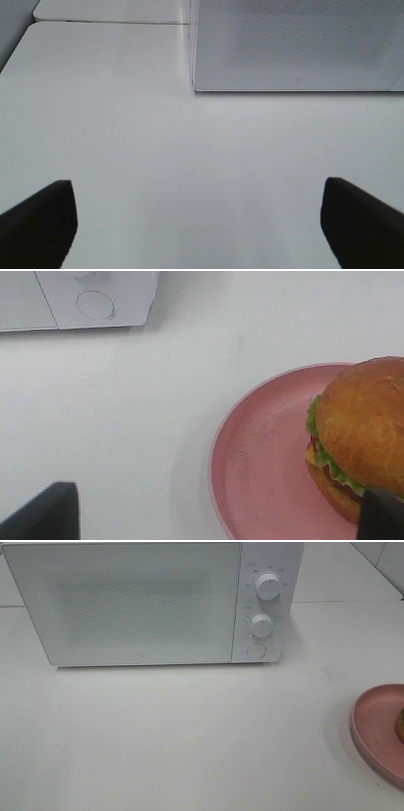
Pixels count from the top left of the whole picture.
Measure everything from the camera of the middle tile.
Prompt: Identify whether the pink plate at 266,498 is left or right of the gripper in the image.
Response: Right.

